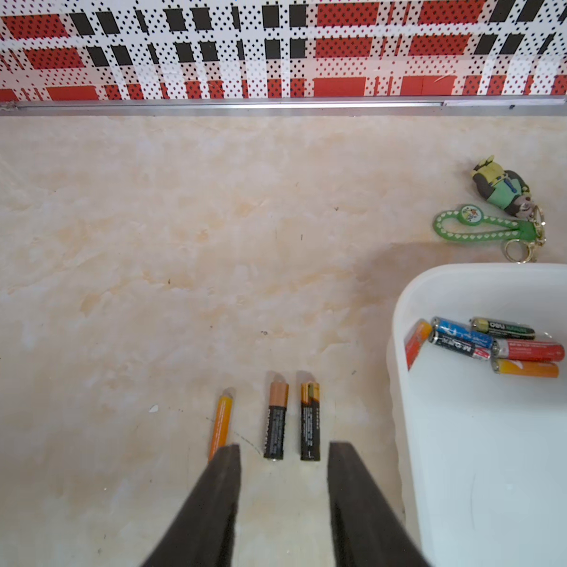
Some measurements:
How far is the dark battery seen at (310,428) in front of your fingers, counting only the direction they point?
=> About 9.3 cm along the axis.
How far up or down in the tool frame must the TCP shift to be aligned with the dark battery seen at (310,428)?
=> Shift 9.9 cm down.
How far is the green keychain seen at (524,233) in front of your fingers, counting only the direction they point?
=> About 22.0 cm along the axis.
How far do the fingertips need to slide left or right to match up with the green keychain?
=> Should be 22.6 cm to the right.
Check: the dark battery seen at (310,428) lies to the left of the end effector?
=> no
